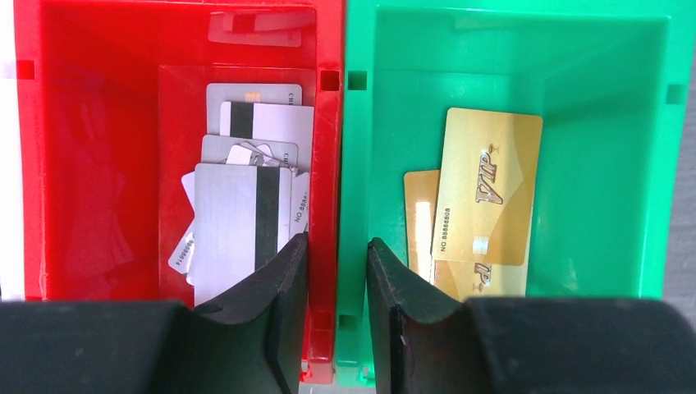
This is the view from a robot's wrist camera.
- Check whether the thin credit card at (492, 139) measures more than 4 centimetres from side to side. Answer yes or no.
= yes
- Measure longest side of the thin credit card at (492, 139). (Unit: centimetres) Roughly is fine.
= 8
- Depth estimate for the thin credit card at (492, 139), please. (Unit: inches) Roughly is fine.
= 8
